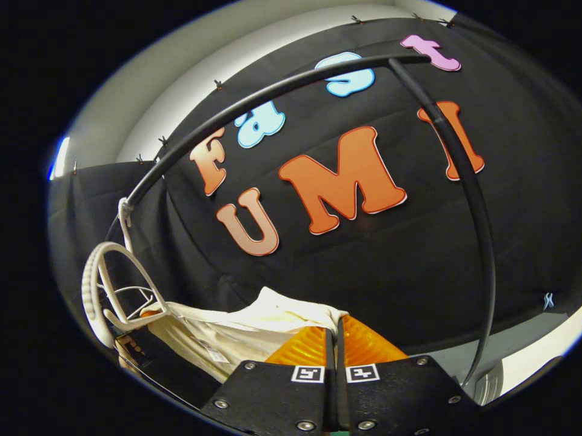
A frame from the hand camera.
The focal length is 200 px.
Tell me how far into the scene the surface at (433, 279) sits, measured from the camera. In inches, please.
22.7
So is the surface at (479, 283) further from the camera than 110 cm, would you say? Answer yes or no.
No.
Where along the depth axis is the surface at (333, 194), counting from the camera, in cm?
65.4
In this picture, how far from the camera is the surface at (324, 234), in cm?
72.6
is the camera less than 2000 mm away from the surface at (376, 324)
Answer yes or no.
Yes.
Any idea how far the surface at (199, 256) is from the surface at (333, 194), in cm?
89.0
